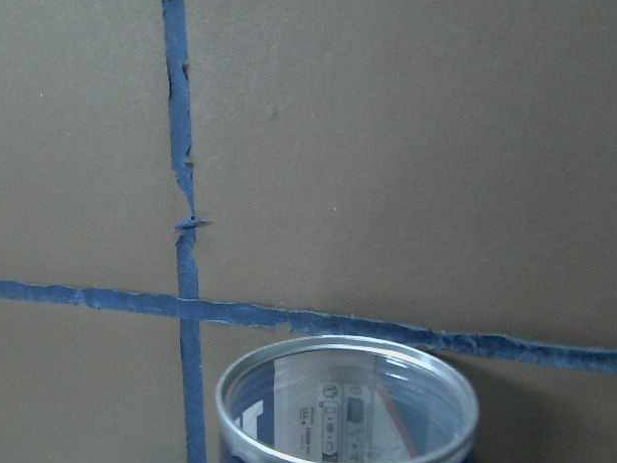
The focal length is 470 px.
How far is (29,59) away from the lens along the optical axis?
213mm

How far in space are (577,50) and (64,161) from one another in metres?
0.206

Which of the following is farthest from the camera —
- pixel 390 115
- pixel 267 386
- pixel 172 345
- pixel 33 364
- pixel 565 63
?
pixel 33 364

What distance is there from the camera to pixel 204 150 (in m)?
0.187

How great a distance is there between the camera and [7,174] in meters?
0.228

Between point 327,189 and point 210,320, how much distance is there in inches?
2.99

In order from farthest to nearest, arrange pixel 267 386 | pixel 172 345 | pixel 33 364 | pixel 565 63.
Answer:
pixel 33 364, pixel 172 345, pixel 267 386, pixel 565 63

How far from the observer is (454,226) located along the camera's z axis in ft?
0.511

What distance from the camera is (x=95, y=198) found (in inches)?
8.28

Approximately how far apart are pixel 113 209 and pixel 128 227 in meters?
0.011

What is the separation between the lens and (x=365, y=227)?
6.58 inches

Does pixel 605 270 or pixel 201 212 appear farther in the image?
pixel 201 212

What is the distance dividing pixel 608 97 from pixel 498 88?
0.030 meters

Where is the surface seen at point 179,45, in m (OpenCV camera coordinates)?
(-0.050, -0.073, 0.184)

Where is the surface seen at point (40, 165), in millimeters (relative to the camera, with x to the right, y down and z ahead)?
(-125, -31, 219)

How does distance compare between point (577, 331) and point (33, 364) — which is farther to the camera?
point (33, 364)

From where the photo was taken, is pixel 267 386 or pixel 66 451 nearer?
pixel 267 386

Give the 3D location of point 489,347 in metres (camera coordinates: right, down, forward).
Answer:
(0.061, 0.039, 0.157)

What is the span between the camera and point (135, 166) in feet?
0.656

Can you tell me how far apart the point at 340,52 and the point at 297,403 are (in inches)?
5.10

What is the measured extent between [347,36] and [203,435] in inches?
6.85

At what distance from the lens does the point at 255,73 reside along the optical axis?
0.175 metres

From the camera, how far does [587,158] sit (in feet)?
0.457
